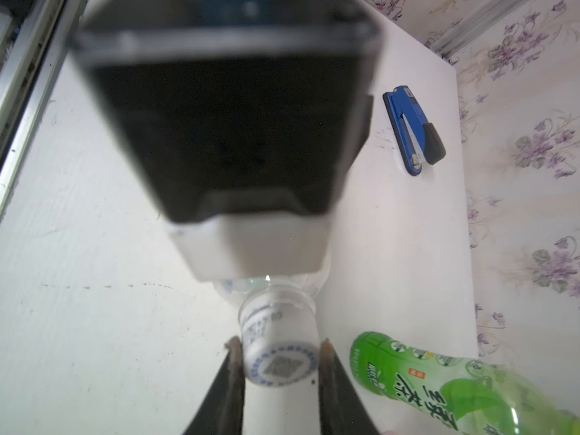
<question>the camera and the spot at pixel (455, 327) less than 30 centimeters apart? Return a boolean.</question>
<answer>False</answer>
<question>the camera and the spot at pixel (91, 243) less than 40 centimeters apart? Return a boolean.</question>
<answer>True</answer>
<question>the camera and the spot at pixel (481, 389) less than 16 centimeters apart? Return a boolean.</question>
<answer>False</answer>
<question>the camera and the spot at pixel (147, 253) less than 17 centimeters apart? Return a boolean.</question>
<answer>False</answer>
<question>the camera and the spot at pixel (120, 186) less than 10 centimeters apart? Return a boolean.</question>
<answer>False</answer>
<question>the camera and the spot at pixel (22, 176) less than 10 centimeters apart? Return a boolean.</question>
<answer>False</answer>
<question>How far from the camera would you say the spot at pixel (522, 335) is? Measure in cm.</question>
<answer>47 centimeters</answer>
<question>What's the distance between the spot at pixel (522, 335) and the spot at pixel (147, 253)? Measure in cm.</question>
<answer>64 centimeters</answer>
